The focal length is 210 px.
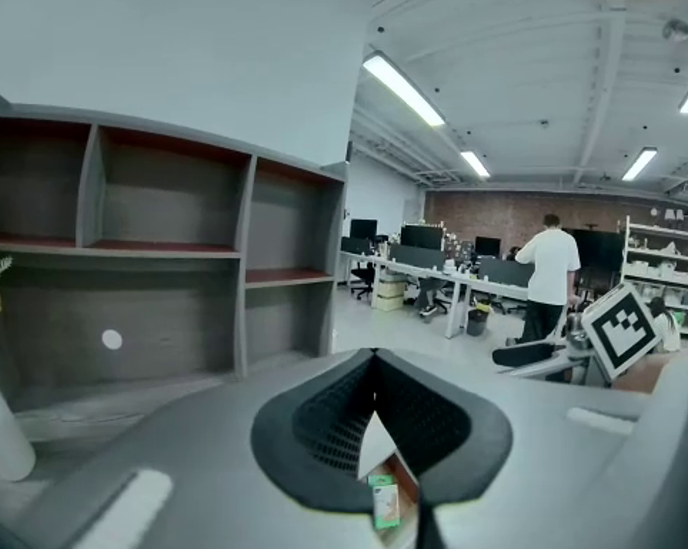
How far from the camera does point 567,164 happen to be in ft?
7.585

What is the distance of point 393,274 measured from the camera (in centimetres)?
311.6

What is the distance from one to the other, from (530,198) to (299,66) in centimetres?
485.5

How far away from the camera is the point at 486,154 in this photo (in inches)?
118.73

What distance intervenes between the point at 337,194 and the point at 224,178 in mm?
294

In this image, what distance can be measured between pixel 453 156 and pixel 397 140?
1.276 meters

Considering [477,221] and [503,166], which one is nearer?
[503,166]

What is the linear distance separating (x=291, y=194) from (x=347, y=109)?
0.386 meters

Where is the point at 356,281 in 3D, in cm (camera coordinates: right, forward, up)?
(23.9, 433.3, -14.8)

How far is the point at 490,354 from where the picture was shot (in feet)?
6.365

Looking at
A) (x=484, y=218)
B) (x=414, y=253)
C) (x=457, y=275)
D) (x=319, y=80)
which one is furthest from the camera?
(x=484, y=218)

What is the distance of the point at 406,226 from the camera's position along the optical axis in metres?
2.735

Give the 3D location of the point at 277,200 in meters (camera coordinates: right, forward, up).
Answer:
(-0.187, 0.564, 0.200)

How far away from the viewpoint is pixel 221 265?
50.9 centimetres

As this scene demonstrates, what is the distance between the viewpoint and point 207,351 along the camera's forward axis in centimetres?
53.3

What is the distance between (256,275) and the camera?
51.8cm

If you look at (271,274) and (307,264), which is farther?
(307,264)

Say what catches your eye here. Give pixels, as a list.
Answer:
- green box [381,502]
